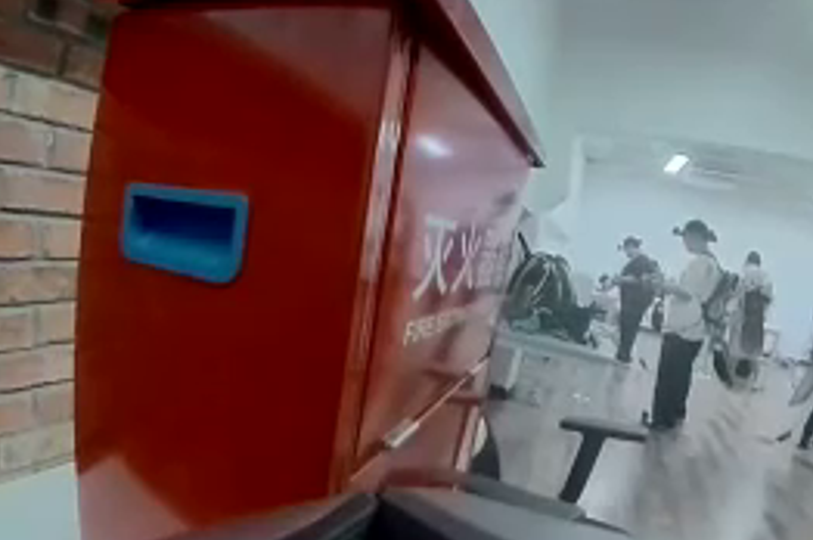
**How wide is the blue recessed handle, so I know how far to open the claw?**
0.04 metres

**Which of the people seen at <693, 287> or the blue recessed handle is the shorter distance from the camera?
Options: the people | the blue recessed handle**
the blue recessed handle

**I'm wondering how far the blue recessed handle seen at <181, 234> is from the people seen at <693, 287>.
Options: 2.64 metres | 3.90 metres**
3.90 metres

